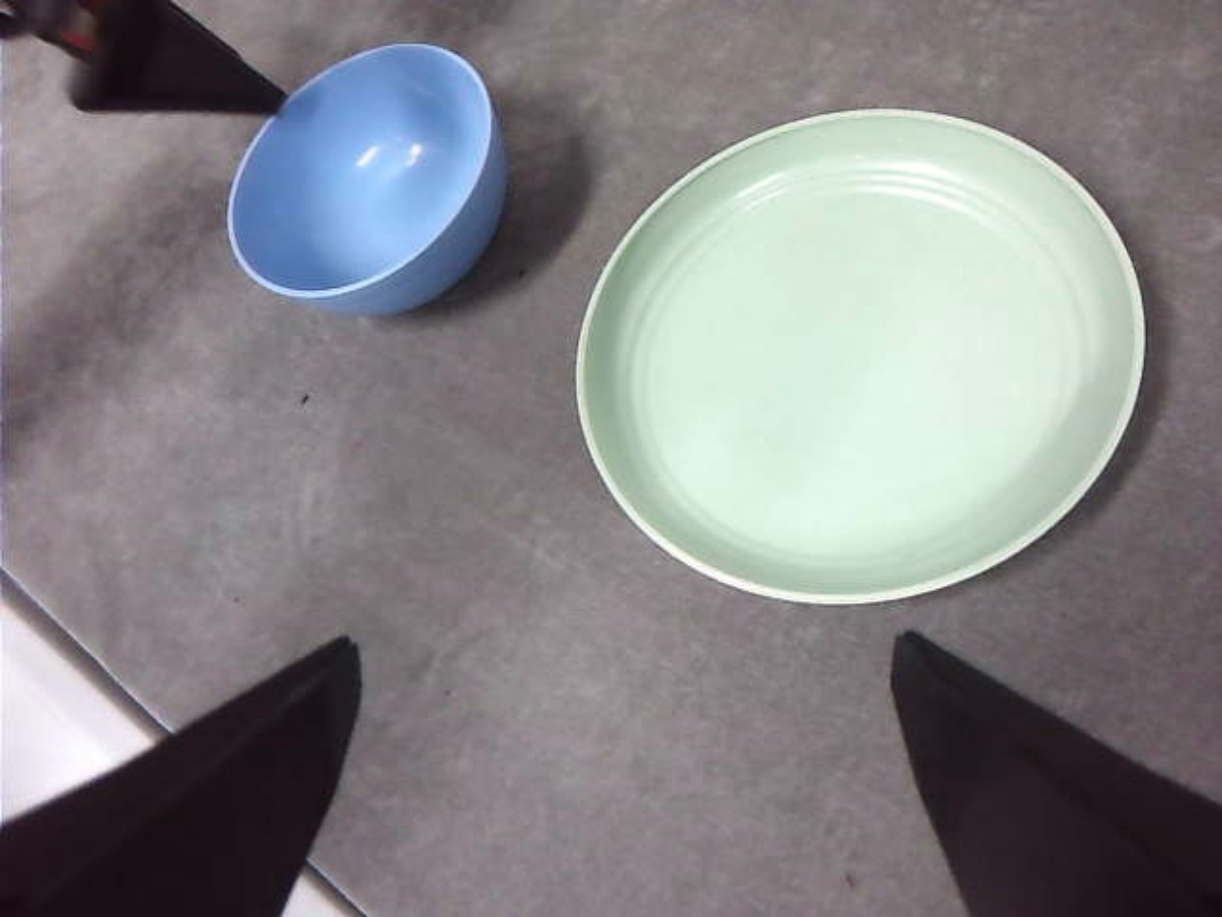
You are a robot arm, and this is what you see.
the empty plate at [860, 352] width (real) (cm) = 19.9
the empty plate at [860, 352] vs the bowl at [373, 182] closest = empty plate
